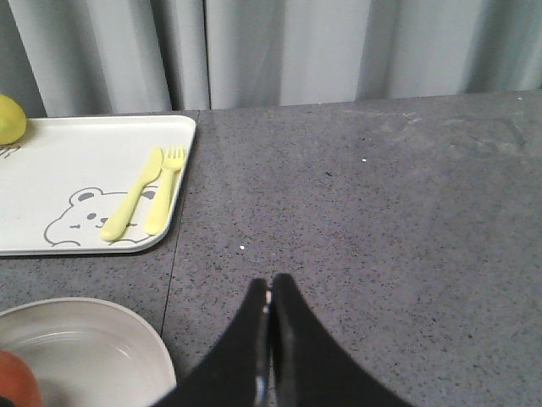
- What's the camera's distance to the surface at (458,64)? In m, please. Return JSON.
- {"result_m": 0.639}
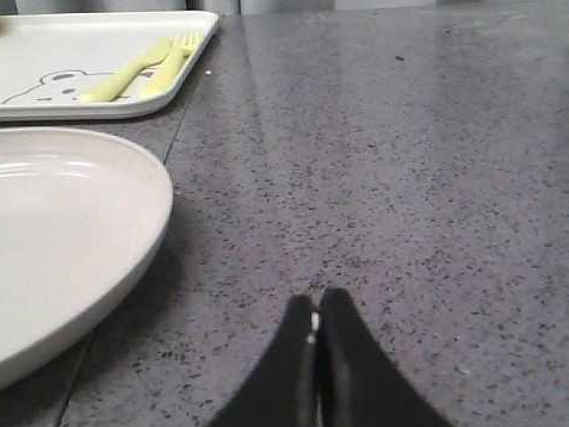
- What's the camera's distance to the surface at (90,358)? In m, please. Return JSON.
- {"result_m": 0.217}
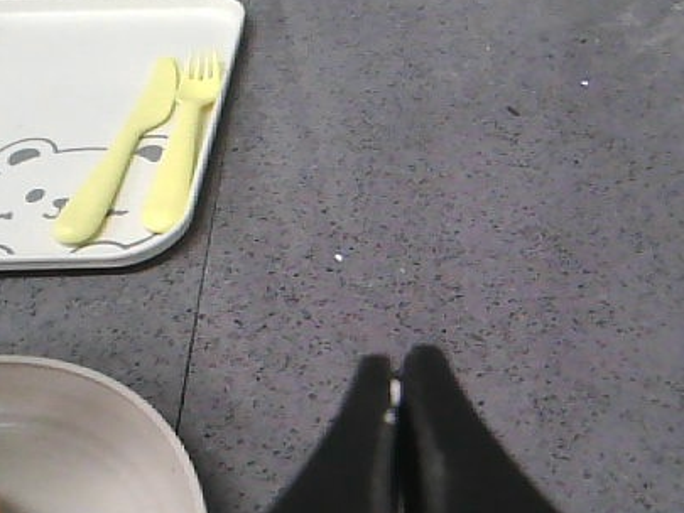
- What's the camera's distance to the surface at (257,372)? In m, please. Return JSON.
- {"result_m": 0.356}
